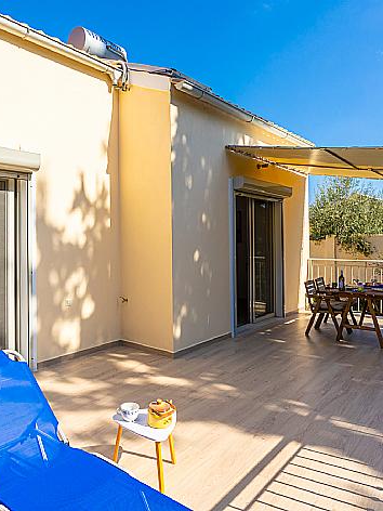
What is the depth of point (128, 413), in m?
3.289
